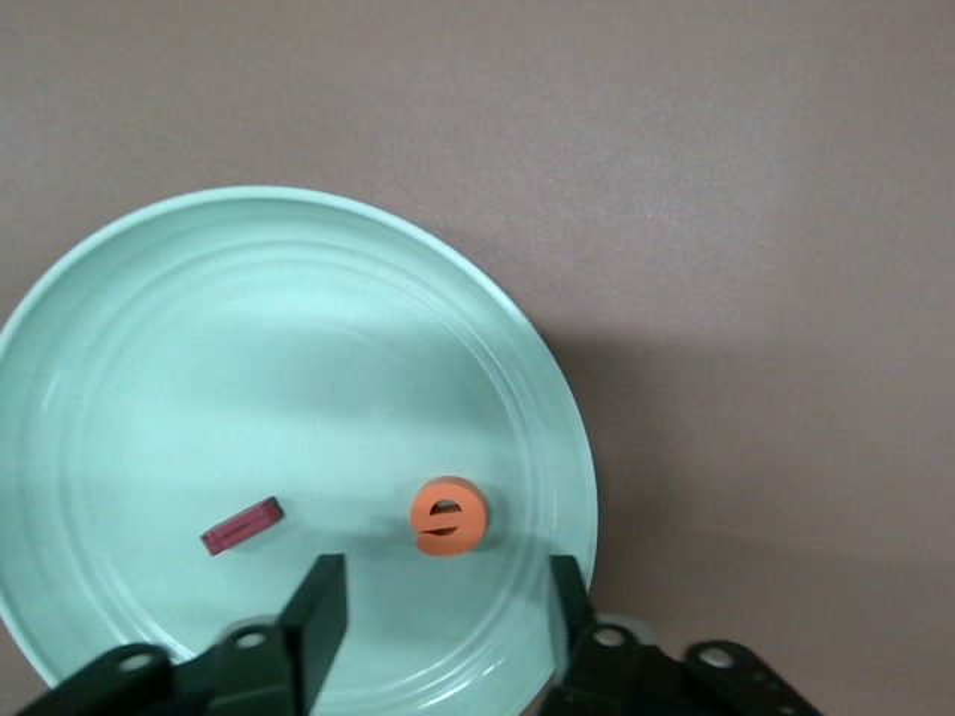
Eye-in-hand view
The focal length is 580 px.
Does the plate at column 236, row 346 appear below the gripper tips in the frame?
no

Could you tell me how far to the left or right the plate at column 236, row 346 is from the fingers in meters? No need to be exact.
left: 0.07 m

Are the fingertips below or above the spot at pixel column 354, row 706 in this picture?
above

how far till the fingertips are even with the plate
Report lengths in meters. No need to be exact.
0.03 m

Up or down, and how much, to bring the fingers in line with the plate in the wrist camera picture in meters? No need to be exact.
up: 0.07 m

